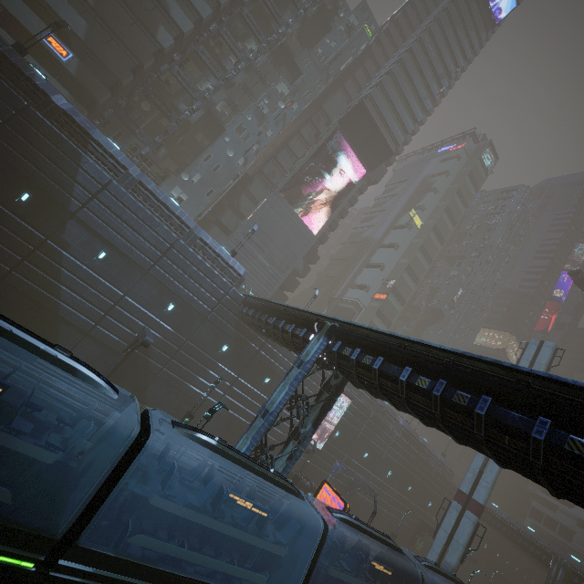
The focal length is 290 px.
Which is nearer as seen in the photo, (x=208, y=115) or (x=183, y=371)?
(x=183, y=371)

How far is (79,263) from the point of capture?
20734mm

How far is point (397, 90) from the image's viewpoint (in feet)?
147

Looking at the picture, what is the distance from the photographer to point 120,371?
2270 cm

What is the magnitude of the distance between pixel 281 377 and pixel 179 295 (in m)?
12.9

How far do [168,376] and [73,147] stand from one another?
18.0 m

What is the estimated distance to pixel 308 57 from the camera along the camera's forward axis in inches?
1641

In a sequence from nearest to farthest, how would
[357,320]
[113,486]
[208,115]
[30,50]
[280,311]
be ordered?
1. [113,486]
2. [280,311]
3. [30,50]
4. [208,115]
5. [357,320]

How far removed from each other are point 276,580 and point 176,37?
149ft

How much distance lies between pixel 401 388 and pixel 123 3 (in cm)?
4185

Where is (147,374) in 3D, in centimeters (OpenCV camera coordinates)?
(-1171, 669, 2364)

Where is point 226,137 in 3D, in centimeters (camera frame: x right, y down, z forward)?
(-828, -1963, 3706)

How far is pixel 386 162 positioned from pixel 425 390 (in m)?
53.1

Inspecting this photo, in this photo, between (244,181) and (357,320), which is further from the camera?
(357,320)

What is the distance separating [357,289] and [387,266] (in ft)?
27.3

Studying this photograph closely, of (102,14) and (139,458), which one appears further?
(102,14)

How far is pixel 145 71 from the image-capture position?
30938 mm

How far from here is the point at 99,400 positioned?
63.0 ft

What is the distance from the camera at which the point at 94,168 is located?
20594 mm

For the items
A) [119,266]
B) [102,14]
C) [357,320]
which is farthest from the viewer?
[357,320]

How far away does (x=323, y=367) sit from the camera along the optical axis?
15.2 meters

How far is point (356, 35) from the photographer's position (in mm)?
45250

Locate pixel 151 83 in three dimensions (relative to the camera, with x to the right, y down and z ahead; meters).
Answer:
(-15.13, -22.37, 31.33)
